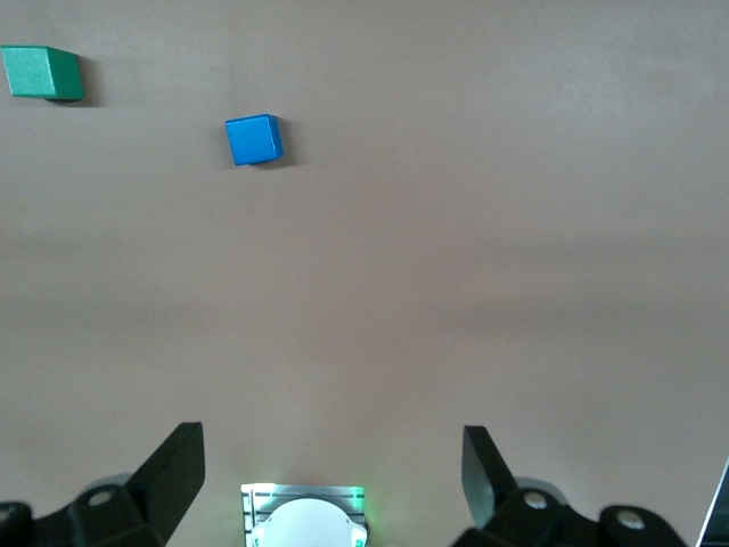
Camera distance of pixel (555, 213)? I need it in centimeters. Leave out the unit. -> 57.0
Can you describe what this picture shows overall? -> A plain grey-beige surface is seen from a robot's camera, with colored blocks lying near the upper left. The black fingers of the gripper reach in from the bottom corners, and a pale rounded part with a greenish glow sits between them.
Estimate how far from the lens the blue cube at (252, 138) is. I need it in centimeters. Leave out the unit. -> 49.2
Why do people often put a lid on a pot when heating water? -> A lid keeps the heat in, so the water boils sooner.
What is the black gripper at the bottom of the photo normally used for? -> Grasping and holding objects
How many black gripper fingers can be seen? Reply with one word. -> Two
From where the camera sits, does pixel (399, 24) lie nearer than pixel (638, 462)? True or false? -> true
